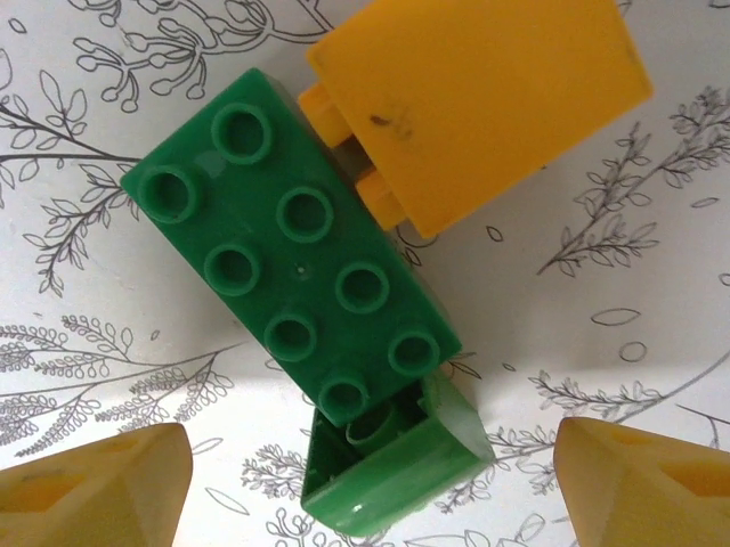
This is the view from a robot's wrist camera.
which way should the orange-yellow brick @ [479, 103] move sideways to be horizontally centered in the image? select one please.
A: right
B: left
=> B
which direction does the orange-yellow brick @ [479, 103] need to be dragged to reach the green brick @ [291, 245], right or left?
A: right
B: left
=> B
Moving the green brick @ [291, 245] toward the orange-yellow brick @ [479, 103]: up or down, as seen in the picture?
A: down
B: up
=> B
